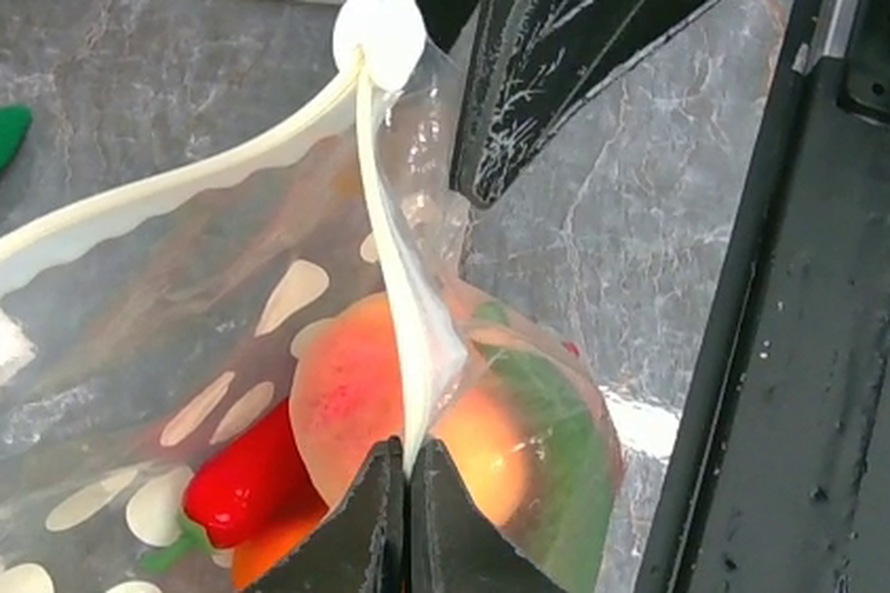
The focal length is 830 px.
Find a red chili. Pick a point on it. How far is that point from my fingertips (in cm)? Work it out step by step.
Where the fingertips would meet: pixel (409, 459), depth ≈ 14.9 cm
Red chili: pixel (241, 490), depth ≈ 26.6 cm
Forward = object depth − fingertip depth = 26.6 − 14.9 = 11.7 cm
Right of the fingertips ≈ -5.6 cm
Down from the fingertips ≈ 2.5 cm
Total distance = √(forward² + right² + down²) = √(11.7² + (-5.6)² + 2.5²) = 13.2 cm
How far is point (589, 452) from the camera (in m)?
0.22
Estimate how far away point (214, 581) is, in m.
0.29
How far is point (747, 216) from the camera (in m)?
0.39
